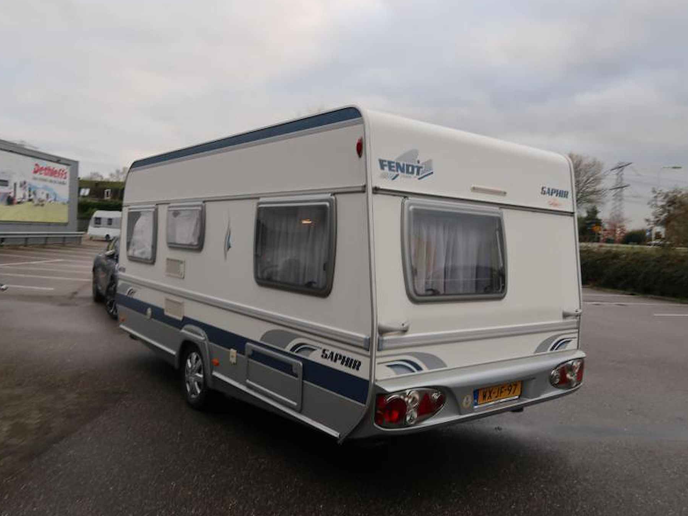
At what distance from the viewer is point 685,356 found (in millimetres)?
8819

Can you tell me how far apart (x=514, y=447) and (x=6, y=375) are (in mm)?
5429

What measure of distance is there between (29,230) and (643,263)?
27.5 meters

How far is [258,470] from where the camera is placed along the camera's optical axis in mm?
3961

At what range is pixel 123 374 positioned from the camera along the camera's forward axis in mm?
6367

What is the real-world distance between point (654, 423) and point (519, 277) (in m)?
2.52

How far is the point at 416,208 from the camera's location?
3.53 meters

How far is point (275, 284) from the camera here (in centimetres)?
407

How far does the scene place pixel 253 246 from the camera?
435 centimetres

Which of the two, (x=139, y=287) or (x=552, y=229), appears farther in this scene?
(x=139, y=287)

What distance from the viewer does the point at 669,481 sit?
13.1 feet

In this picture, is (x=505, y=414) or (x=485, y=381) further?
(x=505, y=414)

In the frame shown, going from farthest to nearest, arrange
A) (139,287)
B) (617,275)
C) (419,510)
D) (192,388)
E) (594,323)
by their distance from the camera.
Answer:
(617,275) → (594,323) → (139,287) → (192,388) → (419,510)

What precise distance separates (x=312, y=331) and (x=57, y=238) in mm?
28937

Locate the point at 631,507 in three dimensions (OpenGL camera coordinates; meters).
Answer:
(1.87, -1.62, -3.58)

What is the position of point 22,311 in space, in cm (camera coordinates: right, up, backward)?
(-606, -101, -1028)

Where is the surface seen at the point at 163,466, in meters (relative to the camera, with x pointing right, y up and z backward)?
(-1.31, -1.51, -3.96)

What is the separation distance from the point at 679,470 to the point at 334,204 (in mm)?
3343

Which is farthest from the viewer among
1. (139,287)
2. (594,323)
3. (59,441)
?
(594,323)

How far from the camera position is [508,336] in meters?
4.02

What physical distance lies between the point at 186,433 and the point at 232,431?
388 mm

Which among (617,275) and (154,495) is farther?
(617,275)

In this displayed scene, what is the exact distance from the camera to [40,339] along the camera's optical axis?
26.1 feet
